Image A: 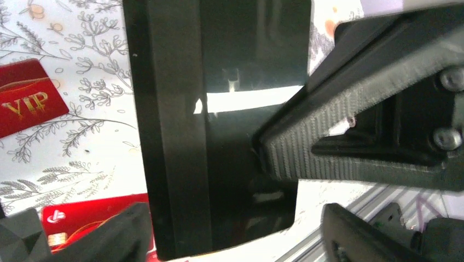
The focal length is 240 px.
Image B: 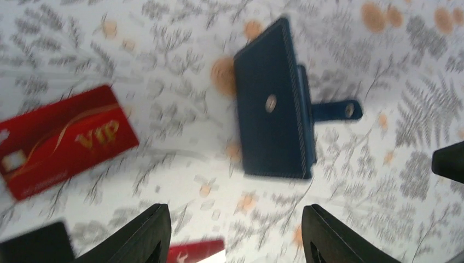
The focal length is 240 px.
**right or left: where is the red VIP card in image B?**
left

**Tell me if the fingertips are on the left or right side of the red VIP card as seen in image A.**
right

